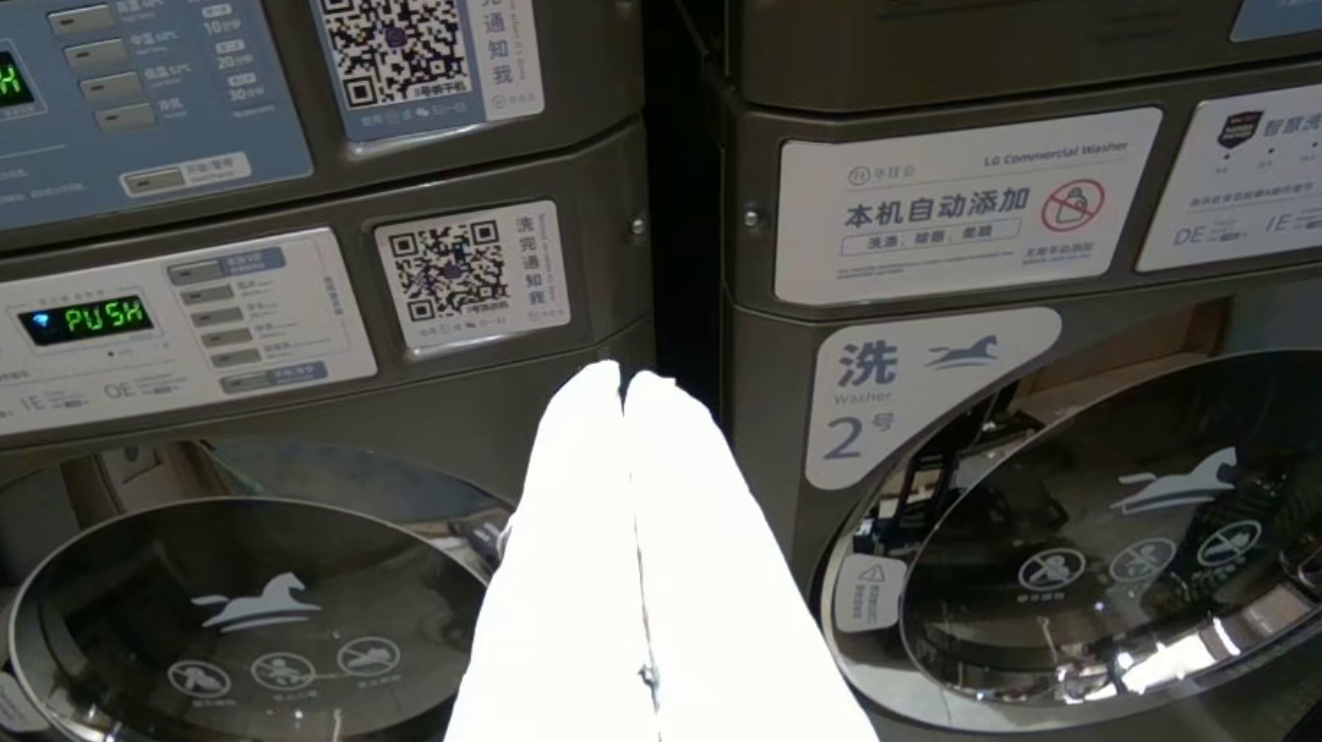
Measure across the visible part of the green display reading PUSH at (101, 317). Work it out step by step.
Real span ≈ 6.8 cm
Edges: (26, 330), (144, 311)
Span in pixels = √((144 - 26)² + (330 - 311)²) = 120 px
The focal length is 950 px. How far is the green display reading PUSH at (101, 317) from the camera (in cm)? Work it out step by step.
Distance from the camera = focal length · real span / span in pixels = 950 · 6.8 / 120 = 53.8 cm
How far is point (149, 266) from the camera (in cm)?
50.2
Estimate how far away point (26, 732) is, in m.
0.84
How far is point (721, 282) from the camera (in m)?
0.62
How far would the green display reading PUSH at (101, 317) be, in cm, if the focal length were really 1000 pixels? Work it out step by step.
Distance from the camera = focal length · real span / span in pixels = 1000 · 6.8 / 120 = 56.7 cm
